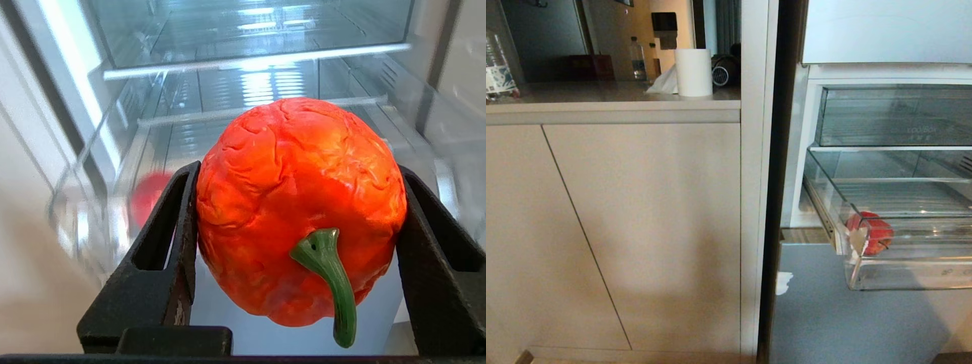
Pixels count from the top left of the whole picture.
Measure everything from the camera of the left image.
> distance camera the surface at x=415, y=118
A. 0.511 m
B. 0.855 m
A.
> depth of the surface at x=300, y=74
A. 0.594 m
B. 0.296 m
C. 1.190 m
A.
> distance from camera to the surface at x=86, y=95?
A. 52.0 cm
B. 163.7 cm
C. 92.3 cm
A.
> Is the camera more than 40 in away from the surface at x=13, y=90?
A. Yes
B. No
B.
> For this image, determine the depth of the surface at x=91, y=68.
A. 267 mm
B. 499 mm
B.
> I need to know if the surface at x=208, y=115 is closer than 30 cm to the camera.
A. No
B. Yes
A.
